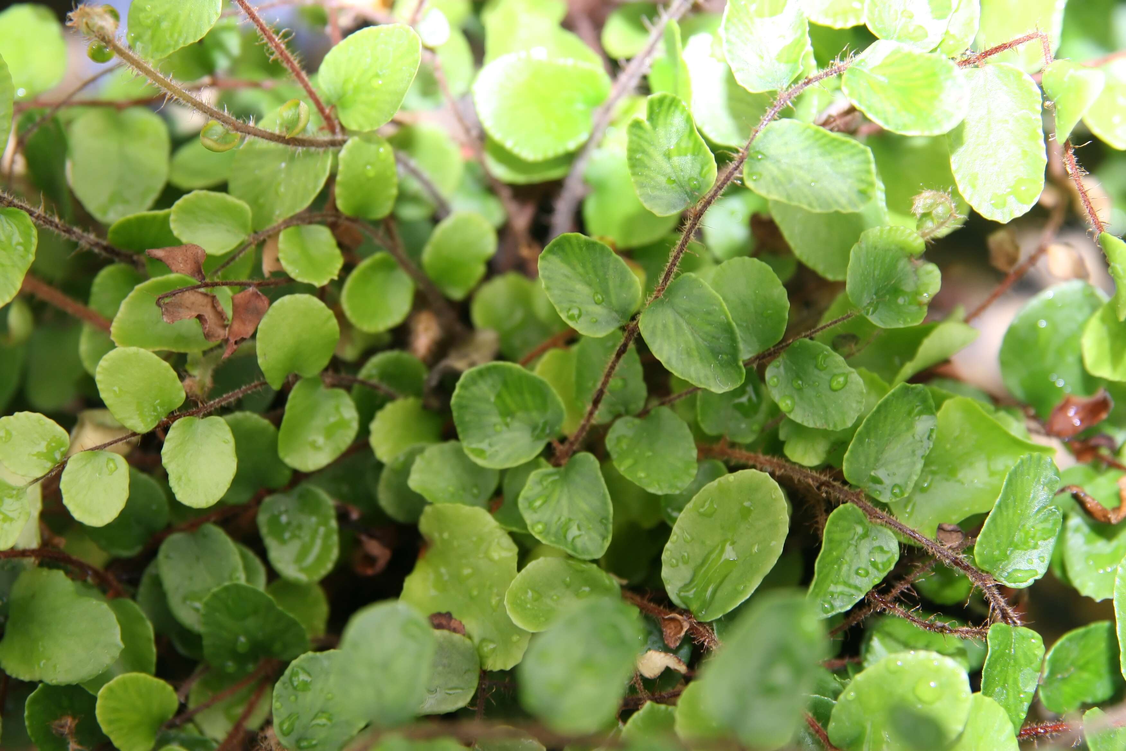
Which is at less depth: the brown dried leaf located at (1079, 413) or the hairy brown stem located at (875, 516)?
The hairy brown stem

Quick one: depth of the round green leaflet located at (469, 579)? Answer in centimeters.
11.7 cm

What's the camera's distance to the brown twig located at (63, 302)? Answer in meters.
0.130 m

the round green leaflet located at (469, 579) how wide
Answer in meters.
0.014 m

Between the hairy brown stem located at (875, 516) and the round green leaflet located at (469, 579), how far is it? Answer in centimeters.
4.7 cm

